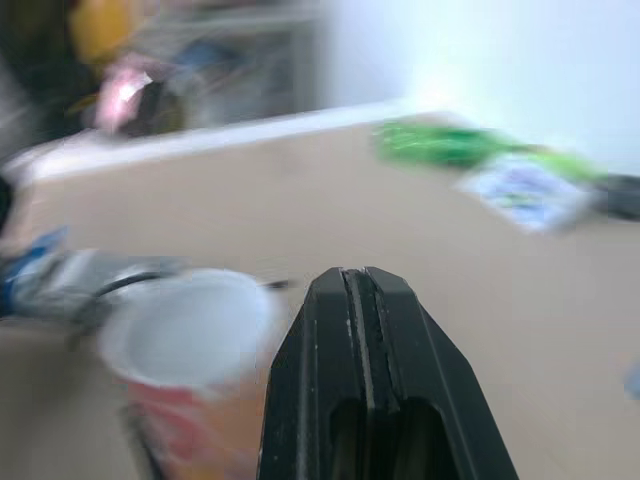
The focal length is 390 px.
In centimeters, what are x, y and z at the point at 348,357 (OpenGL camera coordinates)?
(0.4, -1.9, -6.2)

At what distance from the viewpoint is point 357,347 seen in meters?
0.06

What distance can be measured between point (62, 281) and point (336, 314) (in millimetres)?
324

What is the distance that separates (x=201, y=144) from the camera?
0.79m

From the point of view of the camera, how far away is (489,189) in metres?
0.58

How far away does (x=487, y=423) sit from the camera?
5.7 centimetres

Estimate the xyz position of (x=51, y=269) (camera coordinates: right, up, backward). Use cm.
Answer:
(-22.5, -2.4, -32.2)

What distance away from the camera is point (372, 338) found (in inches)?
2.59

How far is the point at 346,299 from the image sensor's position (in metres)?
0.07

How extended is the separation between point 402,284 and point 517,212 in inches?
20.75

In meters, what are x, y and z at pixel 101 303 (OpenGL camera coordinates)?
(-0.178, -0.051, -0.313)

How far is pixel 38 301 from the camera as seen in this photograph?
313 millimetres

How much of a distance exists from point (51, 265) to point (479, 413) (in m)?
0.37

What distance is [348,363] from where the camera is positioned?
0.06 metres

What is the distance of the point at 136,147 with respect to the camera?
78.5cm

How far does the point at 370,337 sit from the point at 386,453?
0.02m
